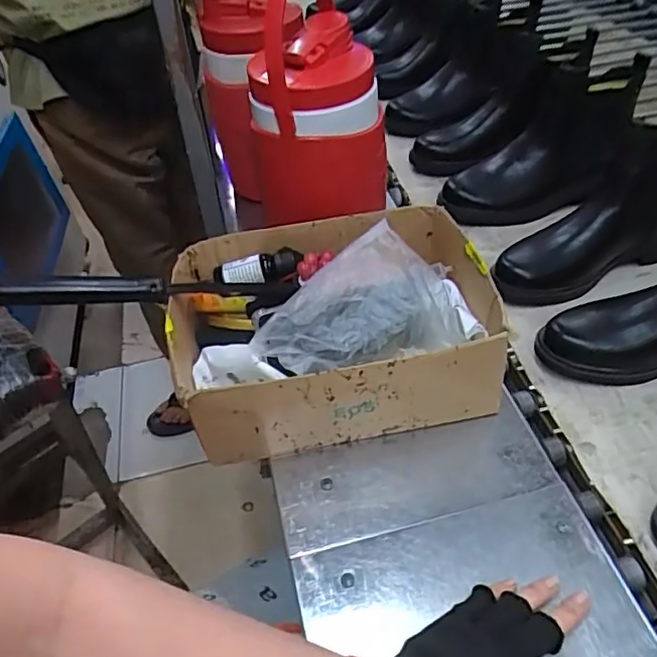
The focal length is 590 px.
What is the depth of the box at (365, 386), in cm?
55.0
